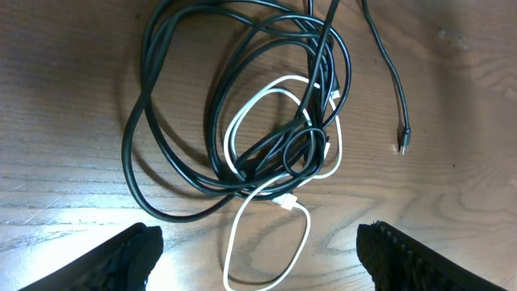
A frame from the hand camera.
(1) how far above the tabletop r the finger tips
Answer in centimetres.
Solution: 11.1
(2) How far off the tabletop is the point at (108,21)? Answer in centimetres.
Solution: 0.0
